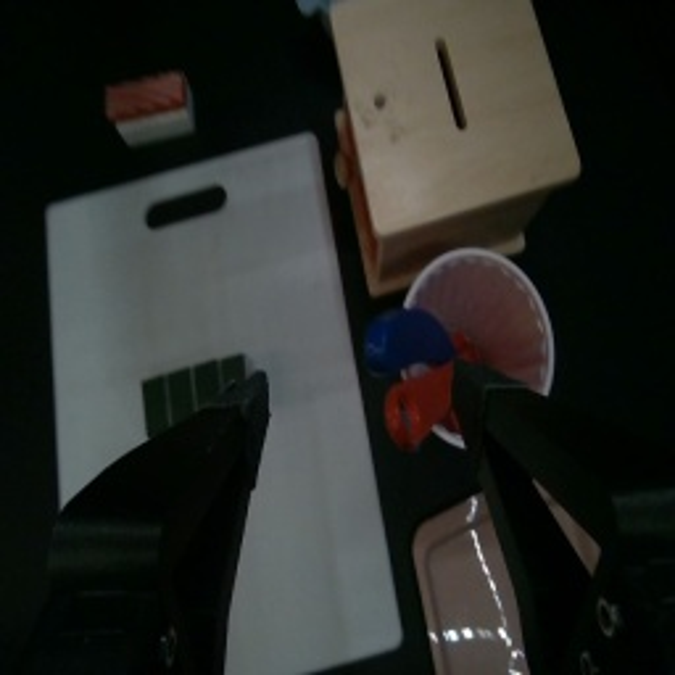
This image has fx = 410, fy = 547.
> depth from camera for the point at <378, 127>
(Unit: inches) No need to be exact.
The point at <378, 127> sits about 12 in away.
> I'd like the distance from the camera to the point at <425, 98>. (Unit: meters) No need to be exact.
Looks like 0.31 m.
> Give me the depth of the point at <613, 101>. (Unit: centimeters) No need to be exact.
The depth is 43 cm.
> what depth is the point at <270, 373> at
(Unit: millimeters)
Estimated at 384 mm.
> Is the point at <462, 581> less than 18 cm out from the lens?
No
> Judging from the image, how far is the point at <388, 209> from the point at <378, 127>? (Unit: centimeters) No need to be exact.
Roughly 5 cm in a straight line.
